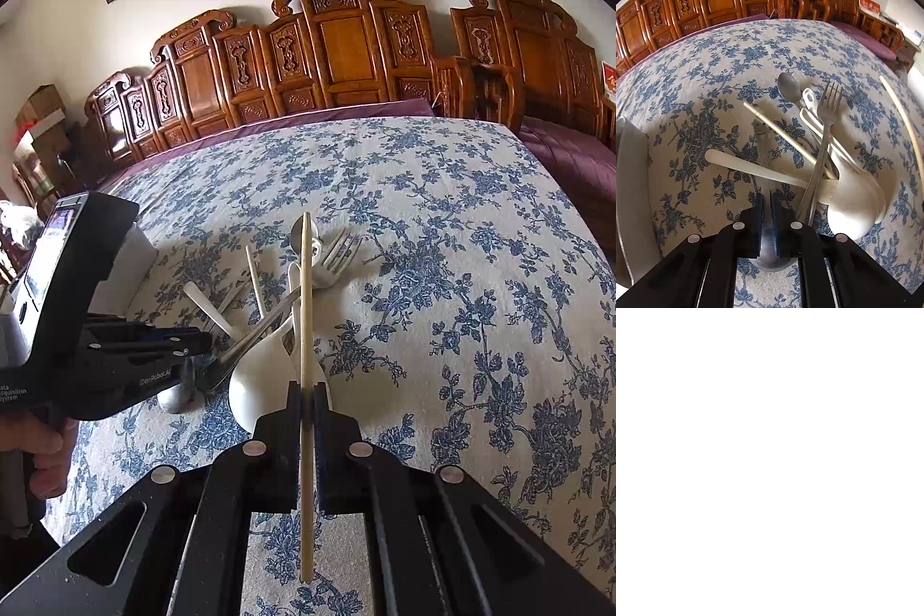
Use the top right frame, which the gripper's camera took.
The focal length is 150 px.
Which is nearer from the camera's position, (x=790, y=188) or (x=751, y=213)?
(x=751, y=213)

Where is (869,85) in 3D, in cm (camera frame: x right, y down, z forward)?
(18.1, -12.8, 19.7)

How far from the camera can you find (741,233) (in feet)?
0.238

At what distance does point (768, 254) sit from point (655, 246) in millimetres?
126

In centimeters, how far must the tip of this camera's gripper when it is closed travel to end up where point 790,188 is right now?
2.4

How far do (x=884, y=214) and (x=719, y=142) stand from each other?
0.643 ft

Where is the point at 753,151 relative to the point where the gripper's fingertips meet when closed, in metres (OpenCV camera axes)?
(-0.014, -0.044, 0.018)

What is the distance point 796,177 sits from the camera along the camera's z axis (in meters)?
0.135

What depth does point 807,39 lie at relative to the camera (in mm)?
261

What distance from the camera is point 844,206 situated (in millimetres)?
100

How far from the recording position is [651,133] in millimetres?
161

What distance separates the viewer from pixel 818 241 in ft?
0.206

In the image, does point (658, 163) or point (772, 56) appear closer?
point (658, 163)

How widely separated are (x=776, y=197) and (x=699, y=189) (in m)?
0.079

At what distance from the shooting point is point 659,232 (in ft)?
0.358

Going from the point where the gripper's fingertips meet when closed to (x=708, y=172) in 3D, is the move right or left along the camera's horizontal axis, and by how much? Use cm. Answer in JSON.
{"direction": "left", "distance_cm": 5.9}

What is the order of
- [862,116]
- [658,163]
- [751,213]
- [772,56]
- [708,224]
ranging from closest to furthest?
[751,213] → [708,224] → [658,163] → [862,116] → [772,56]

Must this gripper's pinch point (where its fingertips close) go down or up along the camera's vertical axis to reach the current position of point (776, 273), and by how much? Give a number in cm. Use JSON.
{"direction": "down", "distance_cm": 6.7}

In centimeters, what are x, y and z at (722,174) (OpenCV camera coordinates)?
(-4.7, 2.0, 13.7)

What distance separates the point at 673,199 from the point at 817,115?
0.605 feet

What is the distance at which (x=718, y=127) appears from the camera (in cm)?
15.9

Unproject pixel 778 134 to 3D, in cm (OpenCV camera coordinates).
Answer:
(0.9, -2.1, 15.4)

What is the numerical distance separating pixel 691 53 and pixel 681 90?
16.1 cm

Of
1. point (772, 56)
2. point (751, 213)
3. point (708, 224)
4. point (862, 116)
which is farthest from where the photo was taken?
point (772, 56)

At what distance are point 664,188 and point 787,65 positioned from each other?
250mm

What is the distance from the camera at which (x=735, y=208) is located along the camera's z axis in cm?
12.4

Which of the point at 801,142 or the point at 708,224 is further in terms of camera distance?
the point at 801,142
